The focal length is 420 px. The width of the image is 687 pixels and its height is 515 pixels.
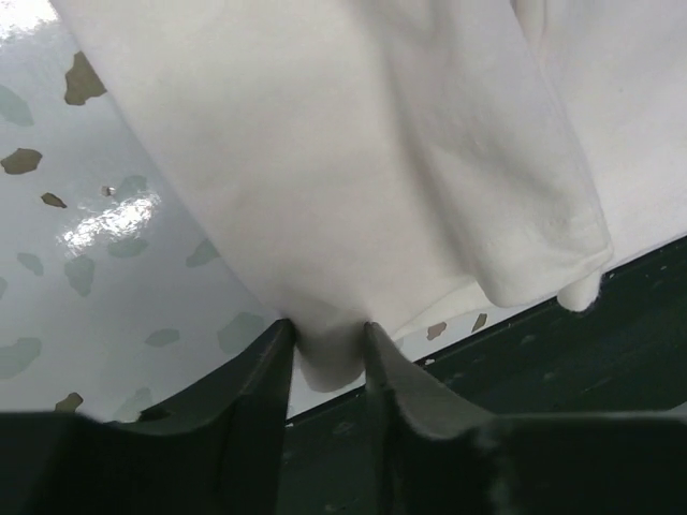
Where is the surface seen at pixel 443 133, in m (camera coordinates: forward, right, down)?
(0.114, 0.025, -0.035)

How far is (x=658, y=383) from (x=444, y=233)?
17.4 centimetres

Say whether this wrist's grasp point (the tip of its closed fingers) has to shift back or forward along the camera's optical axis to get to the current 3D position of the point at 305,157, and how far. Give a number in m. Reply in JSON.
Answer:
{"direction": "back", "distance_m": 0.021}

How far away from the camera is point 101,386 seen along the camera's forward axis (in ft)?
0.488

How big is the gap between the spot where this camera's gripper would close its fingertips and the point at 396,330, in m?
0.030

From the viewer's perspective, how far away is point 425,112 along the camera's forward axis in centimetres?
11.4

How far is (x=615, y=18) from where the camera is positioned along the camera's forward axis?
0.135 m

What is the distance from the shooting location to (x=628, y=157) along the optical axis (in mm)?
162

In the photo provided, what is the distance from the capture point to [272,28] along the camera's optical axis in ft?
0.368

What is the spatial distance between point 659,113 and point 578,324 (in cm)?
9.3

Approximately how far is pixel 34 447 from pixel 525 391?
20.7cm

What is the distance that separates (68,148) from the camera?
0.114 metres

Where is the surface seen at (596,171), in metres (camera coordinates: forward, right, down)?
(0.161, 0.095, -0.035)

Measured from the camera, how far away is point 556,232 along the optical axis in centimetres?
12.0

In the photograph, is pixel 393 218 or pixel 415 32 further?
pixel 393 218

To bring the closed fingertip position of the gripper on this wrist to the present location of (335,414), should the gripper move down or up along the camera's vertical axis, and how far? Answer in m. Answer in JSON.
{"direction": "down", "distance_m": 0.042}

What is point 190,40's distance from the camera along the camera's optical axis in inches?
4.33

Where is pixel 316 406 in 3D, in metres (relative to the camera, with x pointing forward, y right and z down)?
(0.177, -0.015, 0.062)

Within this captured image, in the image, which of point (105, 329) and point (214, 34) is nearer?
point (214, 34)

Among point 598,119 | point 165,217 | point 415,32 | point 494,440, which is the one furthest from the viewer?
point 598,119

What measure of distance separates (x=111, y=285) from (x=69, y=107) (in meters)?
0.054

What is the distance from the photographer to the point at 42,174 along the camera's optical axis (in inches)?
4.54

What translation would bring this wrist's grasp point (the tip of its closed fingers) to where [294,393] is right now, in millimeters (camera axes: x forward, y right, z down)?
(23, -15, 30)

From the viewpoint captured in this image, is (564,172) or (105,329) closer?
(564,172)

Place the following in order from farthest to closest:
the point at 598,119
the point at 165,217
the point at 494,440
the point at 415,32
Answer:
the point at 598,119, the point at 165,217, the point at 415,32, the point at 494,440

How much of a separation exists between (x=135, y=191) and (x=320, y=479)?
150mm

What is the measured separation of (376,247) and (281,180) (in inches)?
1.55
